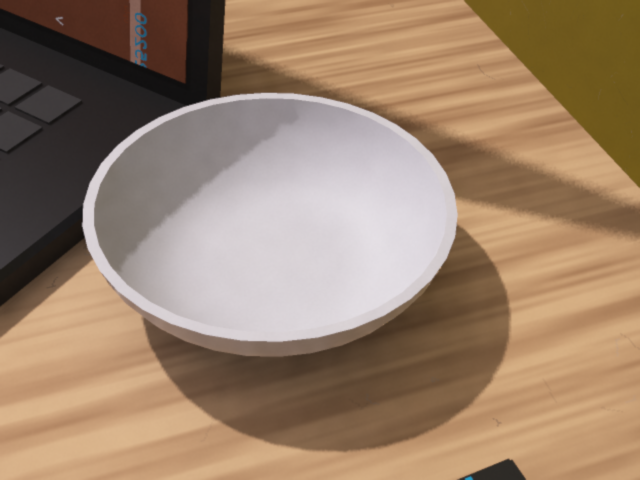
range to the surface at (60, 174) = 28.6 cm
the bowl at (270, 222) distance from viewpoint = 28.4 cm
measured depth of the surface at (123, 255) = 25.6 cm
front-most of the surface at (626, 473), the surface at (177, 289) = The surface at (626, 473)
